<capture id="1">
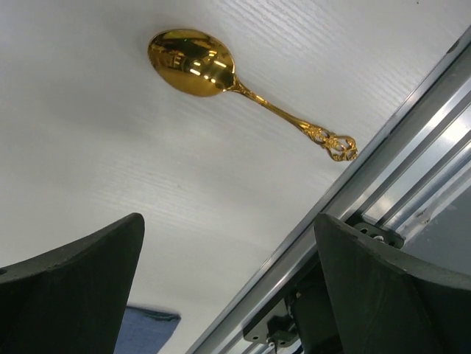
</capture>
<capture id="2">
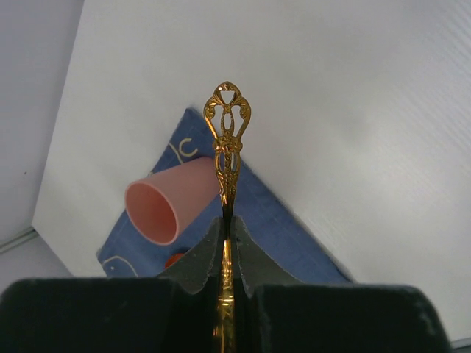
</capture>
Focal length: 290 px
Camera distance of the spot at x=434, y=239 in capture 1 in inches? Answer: 11.4 inches
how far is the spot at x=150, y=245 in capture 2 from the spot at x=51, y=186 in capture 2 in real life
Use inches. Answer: 13.6 inches
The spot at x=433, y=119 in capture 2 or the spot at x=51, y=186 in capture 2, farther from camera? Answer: The spot at x=51, y=186 in capture 2
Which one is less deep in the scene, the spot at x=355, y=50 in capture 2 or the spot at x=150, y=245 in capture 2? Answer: The spot at x=355, y=50 in capture 2
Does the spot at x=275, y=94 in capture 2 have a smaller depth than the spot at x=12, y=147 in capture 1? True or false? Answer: False
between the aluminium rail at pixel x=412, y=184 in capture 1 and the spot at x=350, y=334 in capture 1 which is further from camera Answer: The aluminium rail at pixel x=412, y=184 in capture 1
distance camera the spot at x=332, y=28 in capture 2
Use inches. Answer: 11.5 inches
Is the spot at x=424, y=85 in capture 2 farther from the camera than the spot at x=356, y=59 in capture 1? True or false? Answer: True
